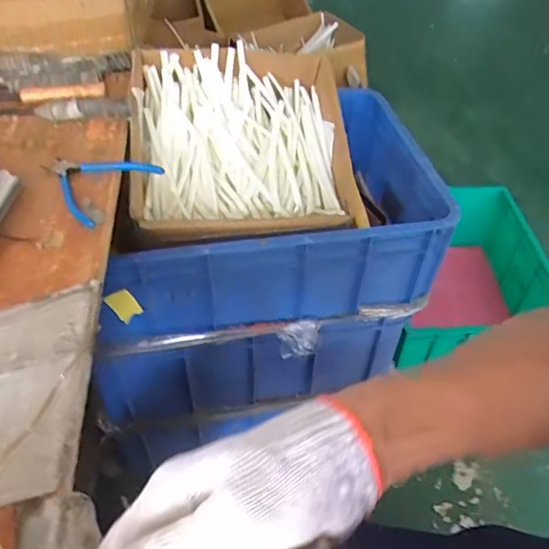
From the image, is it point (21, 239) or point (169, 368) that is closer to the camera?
point (21, 239)

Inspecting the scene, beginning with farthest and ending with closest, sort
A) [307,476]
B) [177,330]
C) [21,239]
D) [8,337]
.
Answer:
[177,330] > [21,239] > [8,337] > [307,476]

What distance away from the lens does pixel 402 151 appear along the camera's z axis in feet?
3.090

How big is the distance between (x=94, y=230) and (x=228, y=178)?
0.286 m

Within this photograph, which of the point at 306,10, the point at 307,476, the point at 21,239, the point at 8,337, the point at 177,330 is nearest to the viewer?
the point at 307,476

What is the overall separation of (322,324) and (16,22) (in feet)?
2.244

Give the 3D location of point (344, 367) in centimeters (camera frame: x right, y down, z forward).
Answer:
(13.0, 17.3, 98.3)

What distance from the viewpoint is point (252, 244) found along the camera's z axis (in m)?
0.722

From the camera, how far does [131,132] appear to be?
0.765 m

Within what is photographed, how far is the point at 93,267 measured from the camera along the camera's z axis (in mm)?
551

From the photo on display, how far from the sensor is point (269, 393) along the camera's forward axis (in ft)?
3.298

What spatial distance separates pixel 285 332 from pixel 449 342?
0.499 m

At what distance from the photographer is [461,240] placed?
1612 millimetres

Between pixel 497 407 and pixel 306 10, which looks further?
pixel 306 10

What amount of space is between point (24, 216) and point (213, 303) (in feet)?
0.974

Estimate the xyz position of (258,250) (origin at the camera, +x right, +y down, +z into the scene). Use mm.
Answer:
(-22, -33, 725)

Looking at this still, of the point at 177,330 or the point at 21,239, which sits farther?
the point at 177,330

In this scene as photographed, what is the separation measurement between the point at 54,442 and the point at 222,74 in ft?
2.138

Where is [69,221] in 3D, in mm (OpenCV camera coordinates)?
(-234, -61, 602)

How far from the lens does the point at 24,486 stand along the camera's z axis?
0.393 metres

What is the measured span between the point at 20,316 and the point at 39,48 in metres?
0.544

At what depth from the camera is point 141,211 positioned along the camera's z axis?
30.94 inches

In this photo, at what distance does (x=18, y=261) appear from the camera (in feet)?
1.829
